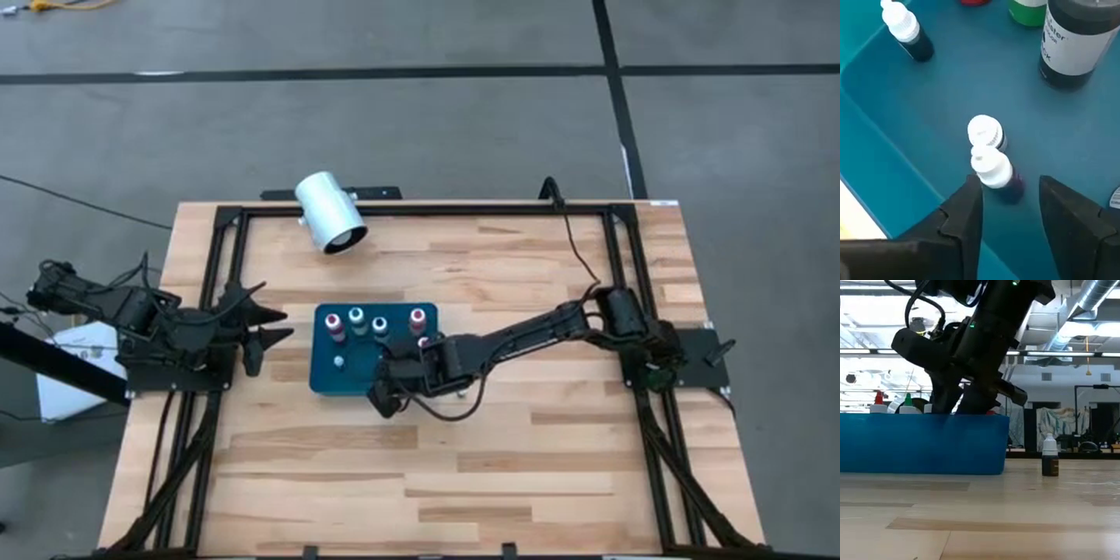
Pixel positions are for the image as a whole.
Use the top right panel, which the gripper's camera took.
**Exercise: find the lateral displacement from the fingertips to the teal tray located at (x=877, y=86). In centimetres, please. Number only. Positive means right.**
-9.2

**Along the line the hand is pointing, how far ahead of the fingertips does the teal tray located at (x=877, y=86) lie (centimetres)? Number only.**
9.3

